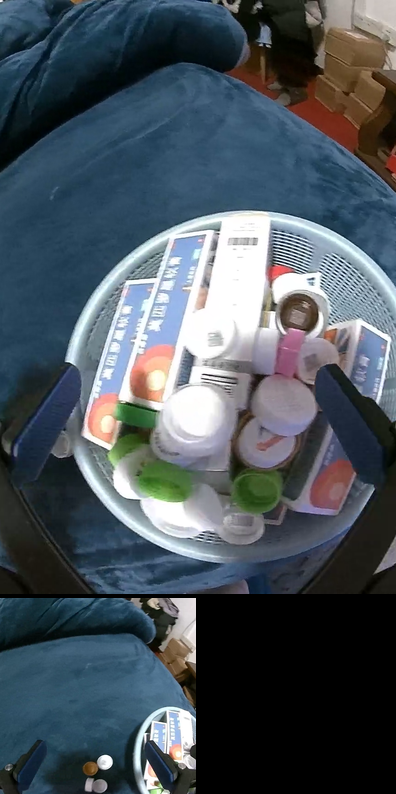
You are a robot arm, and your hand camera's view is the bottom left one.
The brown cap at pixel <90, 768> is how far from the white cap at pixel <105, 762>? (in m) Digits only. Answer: 0.033
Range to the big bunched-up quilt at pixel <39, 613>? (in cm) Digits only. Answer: 34.5
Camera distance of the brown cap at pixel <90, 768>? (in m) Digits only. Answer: 0.211
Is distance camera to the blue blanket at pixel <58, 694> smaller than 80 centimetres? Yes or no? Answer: Yes
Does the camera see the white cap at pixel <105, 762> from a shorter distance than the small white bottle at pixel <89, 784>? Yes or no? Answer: No
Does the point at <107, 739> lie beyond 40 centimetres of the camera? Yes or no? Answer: No
